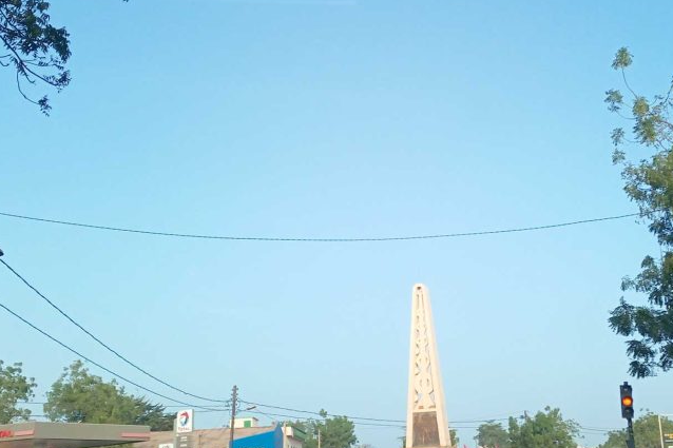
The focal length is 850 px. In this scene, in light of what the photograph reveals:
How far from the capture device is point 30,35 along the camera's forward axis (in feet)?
36.5

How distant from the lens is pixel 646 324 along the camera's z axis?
22.3 metres

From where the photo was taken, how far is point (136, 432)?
45.2m

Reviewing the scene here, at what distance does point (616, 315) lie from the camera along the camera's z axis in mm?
23189

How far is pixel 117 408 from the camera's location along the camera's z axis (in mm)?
67566

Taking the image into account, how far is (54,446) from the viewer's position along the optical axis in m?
46.1

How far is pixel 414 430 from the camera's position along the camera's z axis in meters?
57.3

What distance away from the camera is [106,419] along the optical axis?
65.6 m

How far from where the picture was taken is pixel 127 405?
72.1 metres
